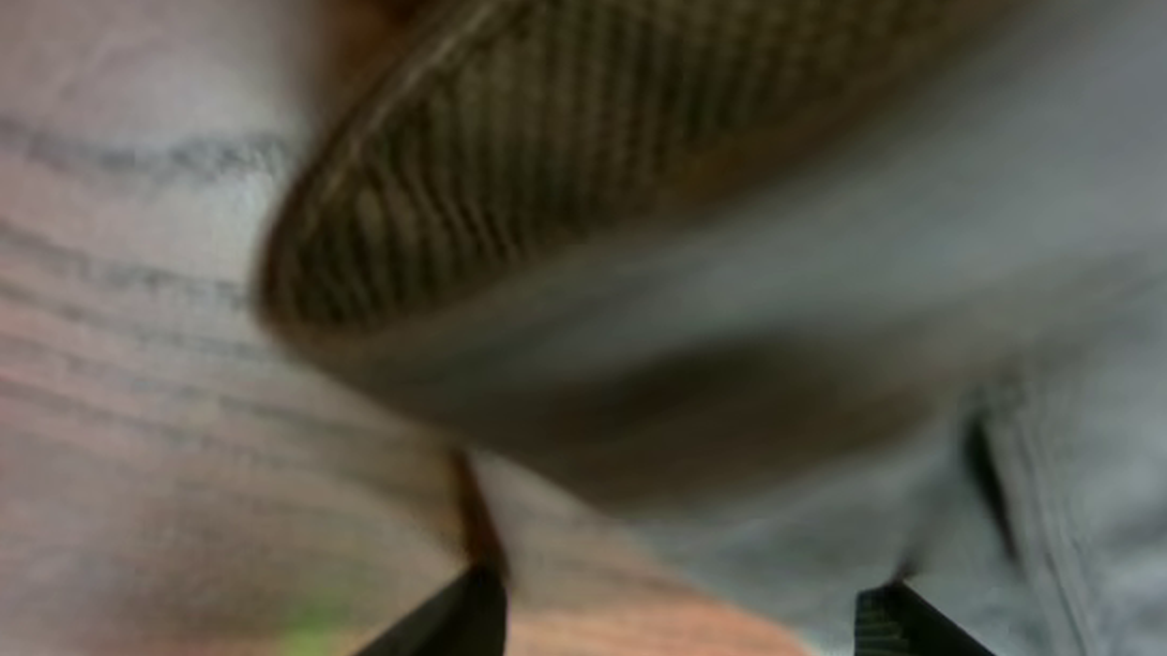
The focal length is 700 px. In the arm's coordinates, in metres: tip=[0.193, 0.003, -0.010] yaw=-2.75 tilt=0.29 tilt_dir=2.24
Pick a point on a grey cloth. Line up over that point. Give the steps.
Grey cloth: pixel (1061, 260)
Where the gripper would land: (675, 572)
Error right in the image ≈ 0.037 m
Error up in the image ≈ 0.052 m
Image right, in the arm's axes = (cos(yaw), sin(yaw)) = (cos(-2.75), sin(-2.75)) = (-0.924, -0.382)
Image up, in the arm's axes = (-sin(yaw), cos(yaw)) = (0.382, -0.924)
Move = error right * image right + error up * image up = 0.037 * (-0.924, -0.382) + 0.052 * (0.382, -0.924) = (-0.014, -0.062) m
Target = tip + move = (0.193, 0.003) + (-0.014, -0.062) = (0.179, -0.059) m
Length of the move = sqrt((-0.014)^2 + (-0.062)^2) = 0.064 m
Lined up before moving (within 0.02 m)? 0.064 >= 0.02, so no
